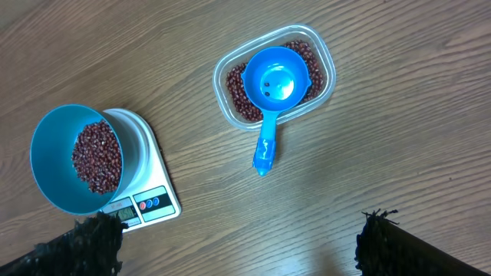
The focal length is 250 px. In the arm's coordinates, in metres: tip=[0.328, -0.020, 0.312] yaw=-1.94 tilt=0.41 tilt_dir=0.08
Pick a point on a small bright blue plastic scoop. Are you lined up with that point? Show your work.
Small bright blue plastic scoop: at (275, 75)
Where the gripper would land: (279, 146)
Gap right in the picture ≈ -0.008 m
Gap up in the picture ≈ 0.109 m
Picture right, in the arm's axes = (cos(yaw), sin(yaw)) = (cos(-1.94), sin(-1.94)) = (-0.361, -0.933)
Picture up, in the arm's axes = (-sin(yaw), cos(yaw)) = (0.933, -0.361)
Move = gap right × picture right + gap up × picture up = -0.008 × (-0.361, -0.933) + 0.109 × (0.933, -0.361) = (0.105, -0.032) m
New position = tip + move = (0.328, -0.020) + (0.105, -0.032) = (0.433, -0.052) m
Distance to move = √(0.105² + (-0.032)²) = 0.110 m
Lined up (within 0.02 m)? 0.110 ≥ 0.02, so no
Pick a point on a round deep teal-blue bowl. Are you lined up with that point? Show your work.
Round deep teal-blue bowl: at (64, 188)
Where the gripper would land: (279, 146)
Gap right in the picture ≈ -0.348 m
Gap up in the picture ≈ -0.074 m
Picture right, in the arm's axes = (cos(yaw), sin(yaw)) = (cos(-1.94), sin(-1.94)) = (-0.361, -0.933)
Picture up, in the arm's axes = (-sin(yaw), cos(yaw)) = (0.933, -0.361)
Move = gap right × picture right + gap up × picture up = -0.348 × (-0.361, -0.933) + (-0.074) × (0.933, -0.361) = (0.057, 0.351) m
New position = tip + move = (0.328, -0.020) + (0.057, 0.351) = (0.385, 0.331) m
Distance to move = √(0.057² + 0.351²) = 0.356 m
Lined up (within 0.02 m)? 0.356 ≥ 0.02, so no
